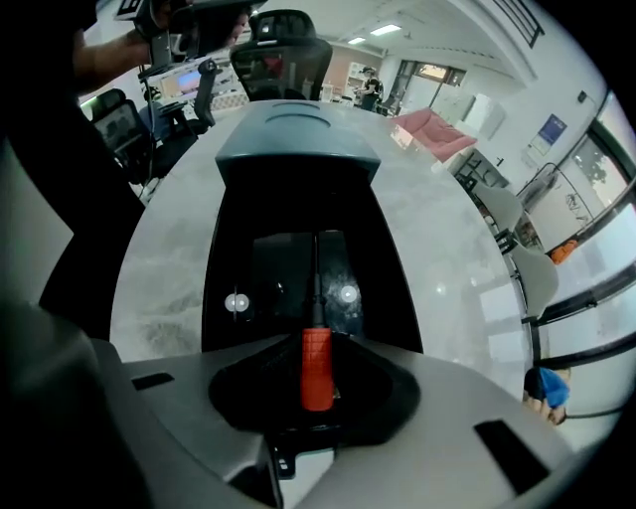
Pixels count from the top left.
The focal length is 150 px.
What's the camera depth reading for pixel (x=394, y=129)?
(1) 9.0 centimetres
(2) 4.3 centimetres
(3) 19.0 centimetres
(4) 40.1 centimetres
(4) 40.1 centimetres
